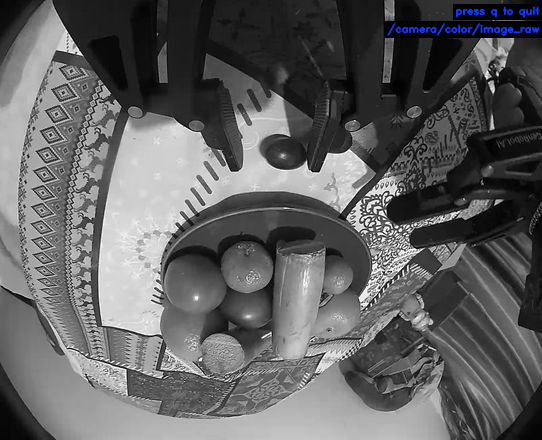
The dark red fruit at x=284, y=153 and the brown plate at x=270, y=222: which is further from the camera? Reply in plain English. Between the brown plate at x=270, y=222 and the dark red fruit at x=284, y=153, the one that lies farther from the camera is the brown plate.
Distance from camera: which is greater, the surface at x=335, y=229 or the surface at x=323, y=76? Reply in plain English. Comparing the surface at x=335, y=229 with the surface at x=323, y=76, the object at greater depth is the surface at x=335, y=229.
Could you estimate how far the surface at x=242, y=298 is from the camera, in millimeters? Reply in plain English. The z-distance from the camera to the surface at x=242, y=298 is 152 millimetres.
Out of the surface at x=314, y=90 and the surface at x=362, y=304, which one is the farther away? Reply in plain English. Between the surface at x=314, y=90 and the surface at x=362, y=304, the object deeper in the scene is the surface at x=362, y=304.
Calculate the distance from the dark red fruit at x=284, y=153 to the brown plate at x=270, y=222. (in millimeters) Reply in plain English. Taking depth into account, the dark red fruit at x=284, y=153 and the brown plate at x=270, y=222 are 52 millimetres apart.
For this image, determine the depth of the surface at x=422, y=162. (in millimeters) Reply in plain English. In this image, the depth of the surface at x=422, y=162 is roughly 146 millimetres.
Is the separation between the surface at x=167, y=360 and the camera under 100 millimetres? nope
